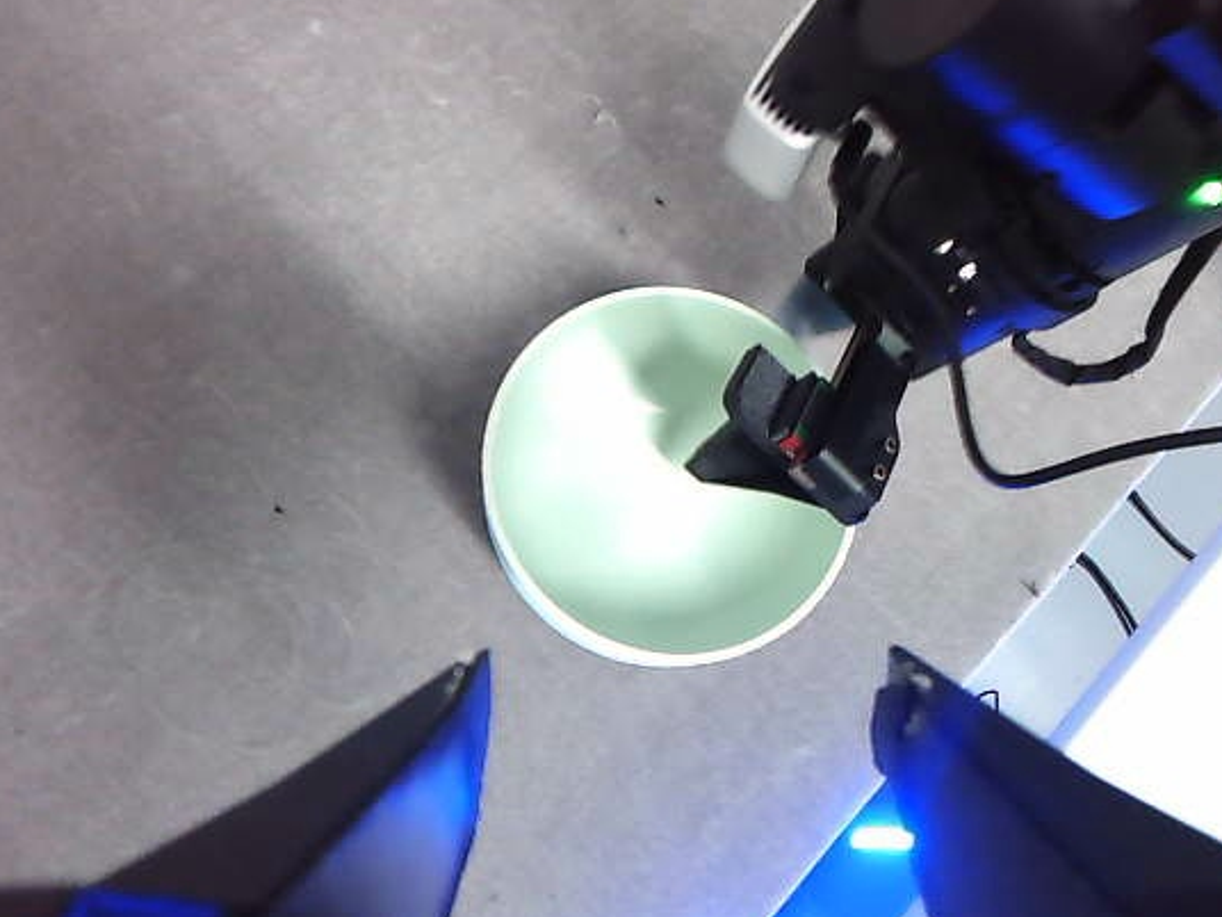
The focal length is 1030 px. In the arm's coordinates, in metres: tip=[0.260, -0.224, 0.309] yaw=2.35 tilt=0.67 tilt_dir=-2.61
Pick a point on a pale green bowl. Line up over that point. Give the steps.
Pale green bowl: pixel (657, 566)
Going straight down, the gripper lands at: (553, 752)
Offset right in the picture ≈ 0.039 m
Offset up in the picture ≈ 0.074 m
Picture right, in the arm's axes = (cos(yaw), sin(yaw)) = (cos(2.35), sin(2.35)) = (-0.703, 0.711)
Picture up, in the arm's axes = (-sin(yaw), cos(yaw)) = (-0.711, -0.703)
Move = offset right × picture right + offset up × picture up = 0.039 × (-0.703, 0.711) + 0.074 × (-0.711, -0.703) = (-0.080, -0.024) m
New position = tip + move = (0.260, -0.224) + (-0.080, -0.024) = (0.180, -0.248) m
Length of the move = √((-0.080)² + (-0.024)²) = 0.084 m
Lined up already (within 0.02 m)? 0.084 ≥ 0.02, so no
